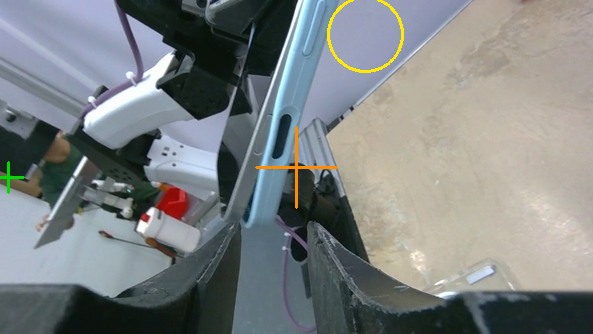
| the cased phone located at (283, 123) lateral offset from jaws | 0.006 m to the right. |
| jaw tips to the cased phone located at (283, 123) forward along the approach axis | 0.021 m. |
